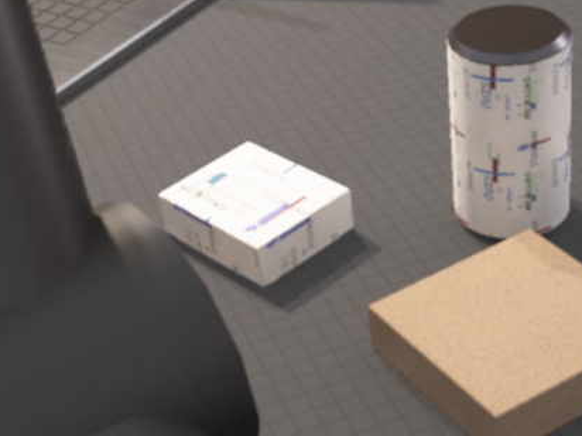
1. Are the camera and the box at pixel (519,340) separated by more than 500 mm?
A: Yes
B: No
A
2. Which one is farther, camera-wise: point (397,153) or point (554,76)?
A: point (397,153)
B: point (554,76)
A
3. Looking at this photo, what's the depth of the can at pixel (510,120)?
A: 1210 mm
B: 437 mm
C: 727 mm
C
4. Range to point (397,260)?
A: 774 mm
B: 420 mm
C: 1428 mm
A
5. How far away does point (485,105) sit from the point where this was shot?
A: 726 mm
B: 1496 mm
A
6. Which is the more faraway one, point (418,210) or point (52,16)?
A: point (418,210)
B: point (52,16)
B
